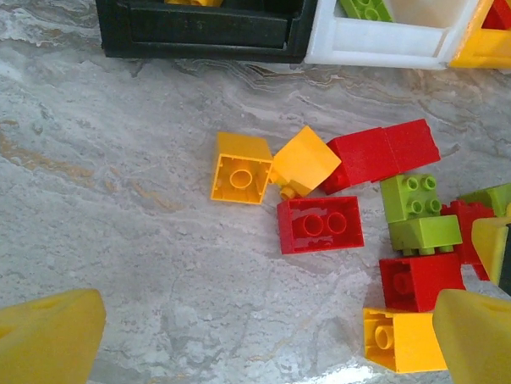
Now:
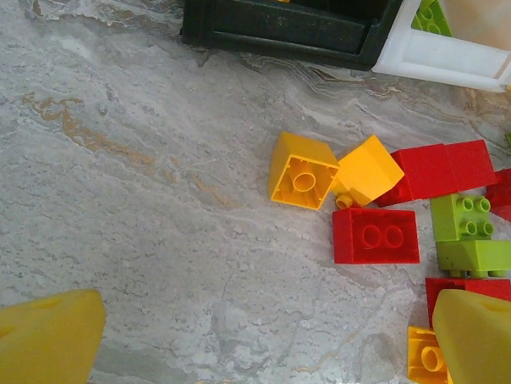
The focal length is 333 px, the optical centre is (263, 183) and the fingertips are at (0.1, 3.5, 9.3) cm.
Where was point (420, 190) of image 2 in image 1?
[359, 175]
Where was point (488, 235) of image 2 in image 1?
[436, 211]
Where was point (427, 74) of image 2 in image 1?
[361, 59]
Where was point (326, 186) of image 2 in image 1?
[264, 180]
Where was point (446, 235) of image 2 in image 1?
[396, 216]
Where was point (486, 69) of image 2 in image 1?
[423, 48]
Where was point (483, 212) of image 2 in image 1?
[429, 190]
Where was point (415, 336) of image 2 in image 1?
[369, 317]
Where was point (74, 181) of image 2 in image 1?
[15, 201]
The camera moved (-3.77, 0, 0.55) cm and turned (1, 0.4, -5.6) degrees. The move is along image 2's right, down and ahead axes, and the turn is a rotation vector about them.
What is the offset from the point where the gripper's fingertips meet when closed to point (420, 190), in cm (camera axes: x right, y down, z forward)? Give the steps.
In image 1: (359, 175)
Lens distortion: small
Without the rotation = (359, 175) rotated by (-1, -0.4, 5.6) degrees = (357, 190)
Shift in x = 357 - 420 = -63 px
Pixels from centre = 357 - 263 = 94 px
Depth = (focal length * move right - pixels from centre * move ahead) / shift = (333 * (-3.77) - 94 * 0.55) / (-63) = (-1255.41 - 51.7) / (-63) = -1307.11 / (-63) = 20.7 cm
Right of the camera = (x - centre x) * depth / focal length = (420 - 263) * 20.7 / 333 = 9.8 cm
Down from the camera = (y - centre y) * depth / focal length = (190 - 183) * 20.7 / 333 = 0.4 cm
Offset = (right, down, depth) - fingertips = (9.8, 0.4, 20.7) - (0.1, 3.5, 9.3) = (9.7, -3.1, 11.4) cm
Would closing now pinch that exact spot? no
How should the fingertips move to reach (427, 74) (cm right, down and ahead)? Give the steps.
In image 1: (361, 59)
Lens distortion: small
Without the rotation = (361, 59) rotated by (-1, -0.4, 5.6) degrees = (369, 76)
Shift in x = 369 - 427 = -58 px
Pixels from centre = 369 - 263 = 106 px
Depth = (focal length * move right - pixels from centre * move ahead) / shift = (333 * (-3.77) - 106 * 0.55) / (-58) = (-1255.41 - 58.3) / (-58) = -1313.71 / (-58) = 22.7 cm
Right of the camera: about 11.3 cm
Down from the camera: about -7.6 cm
Offset = (right, down, depth) - fingertips = (11.3, -7.6, 22.7) - (0.1, 3.5, 9.3) = (11.2, -11.1, 13.4) cm
Would closing now pinch that exact spot? no
